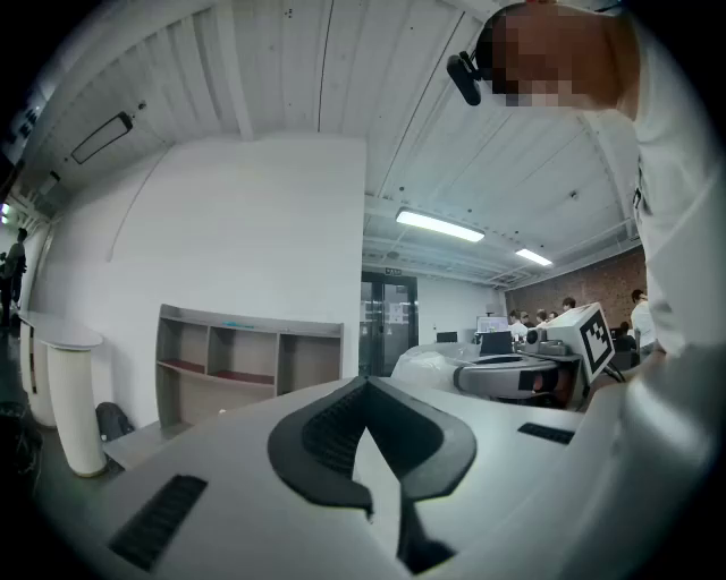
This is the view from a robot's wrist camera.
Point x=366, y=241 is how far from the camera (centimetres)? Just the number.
276.3
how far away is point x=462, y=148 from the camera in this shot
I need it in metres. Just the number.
1.186
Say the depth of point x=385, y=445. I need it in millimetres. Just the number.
76
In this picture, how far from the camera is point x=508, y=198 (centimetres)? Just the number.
163.8
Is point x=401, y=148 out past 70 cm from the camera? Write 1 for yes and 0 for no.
1
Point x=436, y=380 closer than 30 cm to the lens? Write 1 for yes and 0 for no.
1
